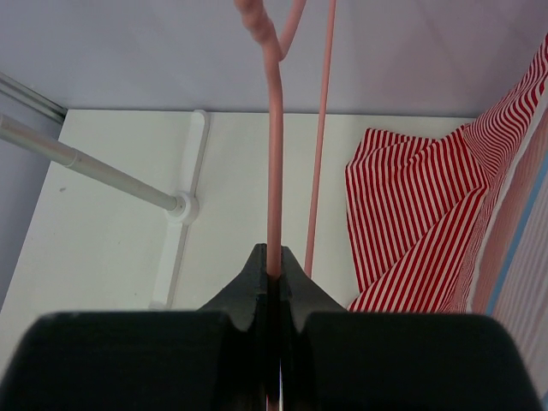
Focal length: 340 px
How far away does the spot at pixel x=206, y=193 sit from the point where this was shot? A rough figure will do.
It's 24 inches away.
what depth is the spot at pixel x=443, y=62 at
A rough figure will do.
16 inches from the camera.
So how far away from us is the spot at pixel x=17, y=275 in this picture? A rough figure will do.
Approximately 27 inches.
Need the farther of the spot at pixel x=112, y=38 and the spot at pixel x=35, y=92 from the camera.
The spot at pixel x=35, y=92 is the more distant one.
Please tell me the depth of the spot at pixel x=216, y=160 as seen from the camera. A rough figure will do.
The spot at pixel x=216, y=160 sits about 24 inches away.
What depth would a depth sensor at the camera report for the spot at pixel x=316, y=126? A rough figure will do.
Looks like 22 inches.
